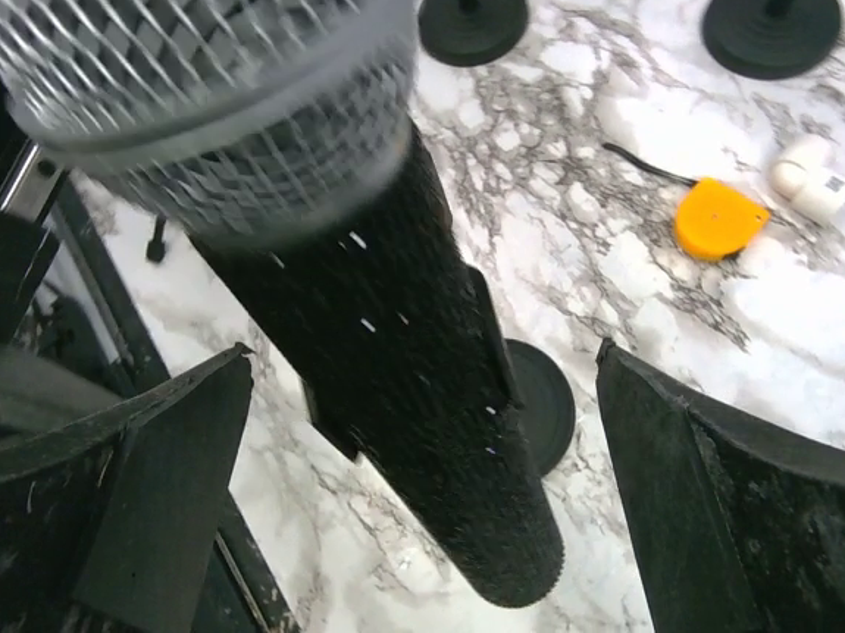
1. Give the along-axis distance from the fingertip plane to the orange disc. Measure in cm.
Approx. 23.4 cm
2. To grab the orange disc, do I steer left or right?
Right
